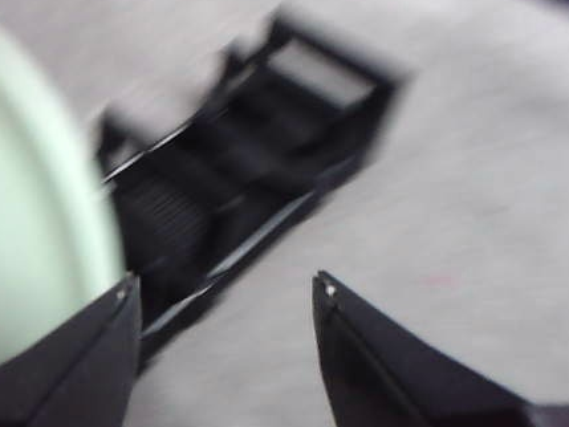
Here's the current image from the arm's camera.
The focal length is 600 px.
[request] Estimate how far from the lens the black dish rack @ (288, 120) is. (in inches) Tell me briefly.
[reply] 17.0 in.
